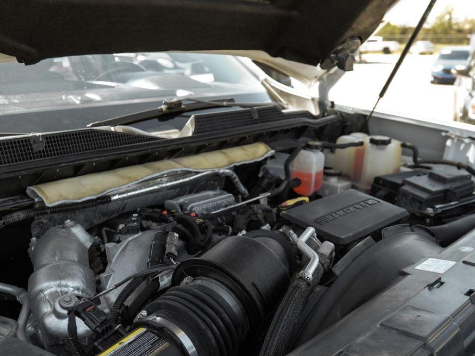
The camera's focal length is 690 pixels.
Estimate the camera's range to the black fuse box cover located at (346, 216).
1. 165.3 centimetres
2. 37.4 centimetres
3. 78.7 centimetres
1. 165.3 centimetres
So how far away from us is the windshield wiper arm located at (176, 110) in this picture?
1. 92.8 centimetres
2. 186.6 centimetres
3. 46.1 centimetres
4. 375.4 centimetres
2. 186.6 centimetres
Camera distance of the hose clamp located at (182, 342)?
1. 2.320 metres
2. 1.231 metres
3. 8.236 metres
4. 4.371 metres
2. 1.231 metres
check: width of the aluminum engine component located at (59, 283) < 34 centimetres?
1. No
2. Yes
2. Yes
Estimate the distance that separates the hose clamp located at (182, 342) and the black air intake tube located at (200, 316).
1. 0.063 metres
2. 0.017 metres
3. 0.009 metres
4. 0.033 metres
1. 0.063 metres
